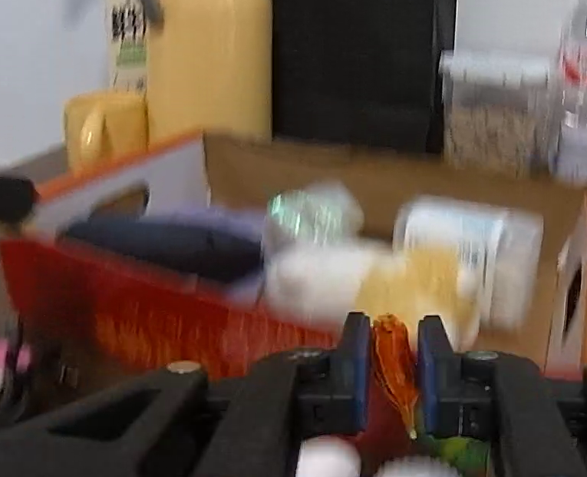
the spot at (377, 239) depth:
44.5 cm
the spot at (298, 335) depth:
22.1 cm
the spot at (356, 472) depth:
22.3 cm
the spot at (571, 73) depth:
56.5 cm
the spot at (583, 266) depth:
27.8 cm
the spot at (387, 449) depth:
22.8 cm
